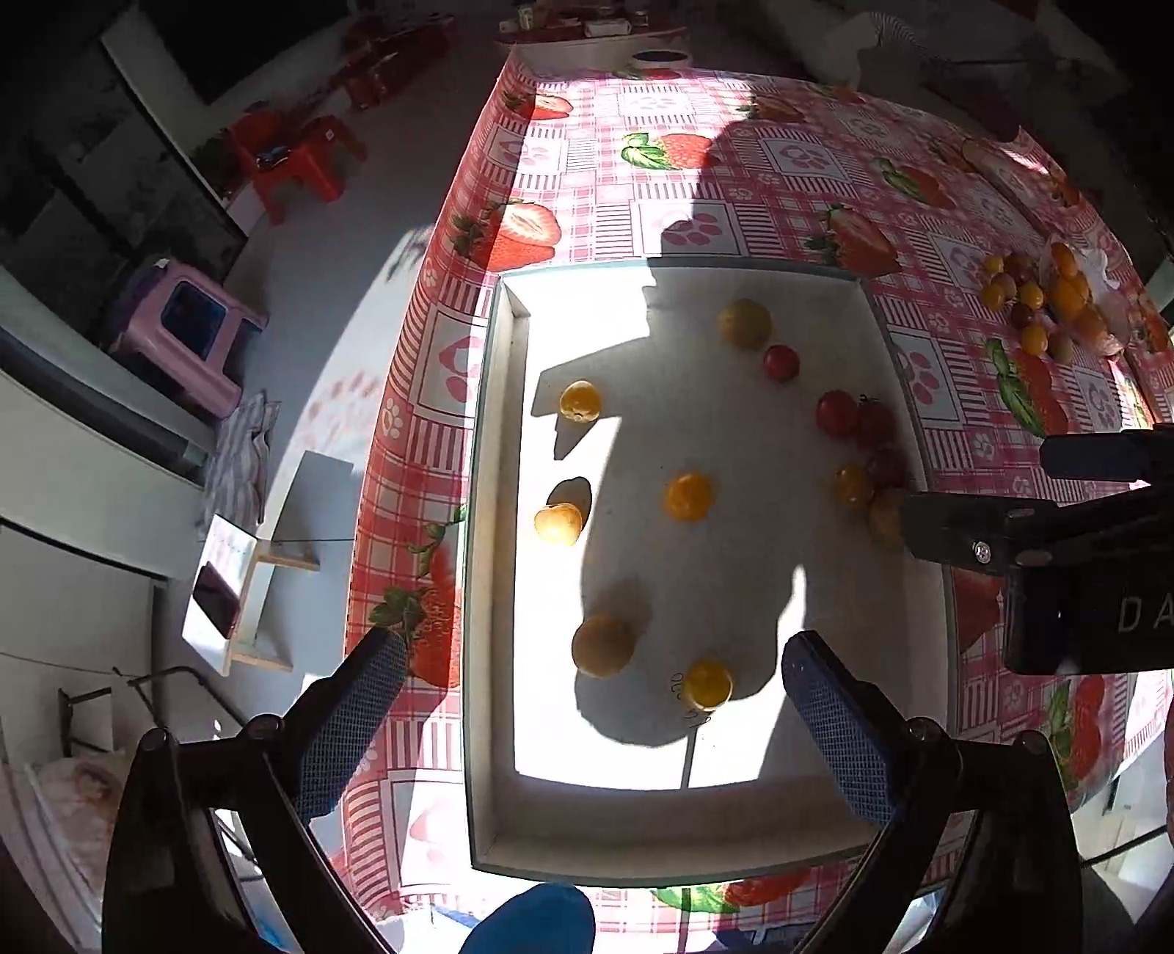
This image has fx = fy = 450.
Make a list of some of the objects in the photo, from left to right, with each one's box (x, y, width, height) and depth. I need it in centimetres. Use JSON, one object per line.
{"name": "white tray", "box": [463, 258, 490, 627], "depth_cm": 20.6}
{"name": "brown round fruit", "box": [571, 614, 64, 64], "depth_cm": 17.0}
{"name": "brown round fruit", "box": [718, 299, 55, 51], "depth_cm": 21.5}
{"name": "red tomato", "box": [763, 344, 37, 38], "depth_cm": 20.8}
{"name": "red tomato", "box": [816, 390, 42, 48], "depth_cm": 19.6}
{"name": "brown round fruit", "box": [834, 463, 41, 47], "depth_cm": 18.3}
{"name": "red tomato", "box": [856, 399, 40, 51], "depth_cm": 19.4}

